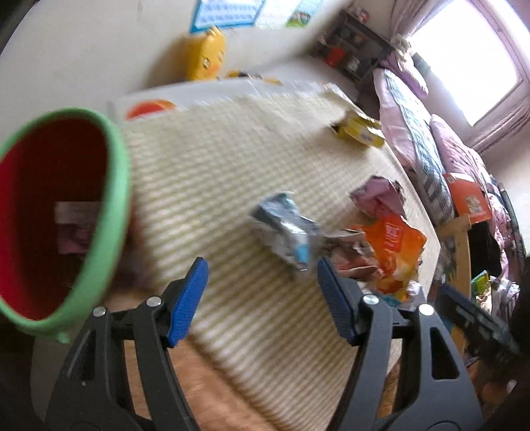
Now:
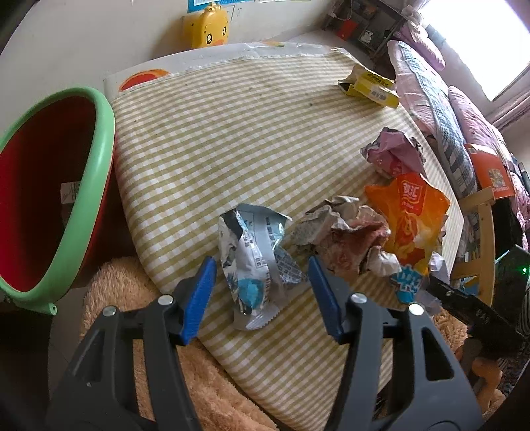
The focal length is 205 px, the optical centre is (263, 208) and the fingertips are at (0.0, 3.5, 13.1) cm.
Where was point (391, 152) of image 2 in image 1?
[376, 197]
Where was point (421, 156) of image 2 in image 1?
[402, 198]
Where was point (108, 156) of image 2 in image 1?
[125, 190]
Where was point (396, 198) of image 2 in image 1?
[379, 237]
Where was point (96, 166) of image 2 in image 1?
[114, 199]
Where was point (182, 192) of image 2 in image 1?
[194, 231]
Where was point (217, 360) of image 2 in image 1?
[217, 370]
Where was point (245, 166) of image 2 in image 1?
[250, 210]
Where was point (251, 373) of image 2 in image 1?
[253, 384]
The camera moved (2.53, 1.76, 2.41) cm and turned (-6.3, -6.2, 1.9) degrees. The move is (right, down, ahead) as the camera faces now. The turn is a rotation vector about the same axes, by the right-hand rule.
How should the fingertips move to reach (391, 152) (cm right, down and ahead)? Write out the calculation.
In image 1: (376, 197)
Lens distortion: too large to triangulate
Depth by eye ≈ 18.9 cm
Right of the camera ≈ 14.2 cm
Down from the camera ≈ -6.2 cm
From the fingertips = (right, down, depth) - fingertips = (14.2, -6.2, 18.9) - (0.0, 3.5, 13.1) = (14.2, -9.7, 5.8) cm
Between the fingers? no
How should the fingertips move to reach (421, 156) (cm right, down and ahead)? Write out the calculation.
In image 1: (402, 198)
Lens distortion: too large to triangulate
Depth by eye ≈ 19.7 cm
Right of the camera ≈ 20.2 cm
Down from the camera ≈ -6.6 cm
From the fingertips = (right, down, depth) - fingertips = (20.2, -6.6, 19.7) - (0.0, 3.5, 13.1) = (20.2, -10.1, 6.6) cm
Between the fingers? no
